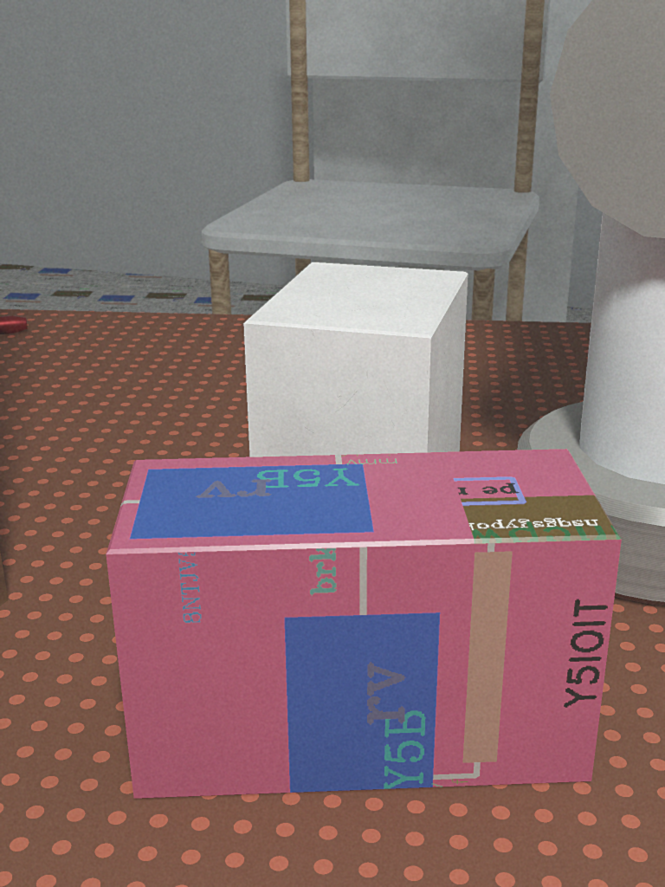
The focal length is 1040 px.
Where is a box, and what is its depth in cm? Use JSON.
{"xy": [361, 621], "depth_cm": 23.8}
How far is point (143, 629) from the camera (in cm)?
23.6
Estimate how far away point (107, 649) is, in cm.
31.5
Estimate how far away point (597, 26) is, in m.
0.281
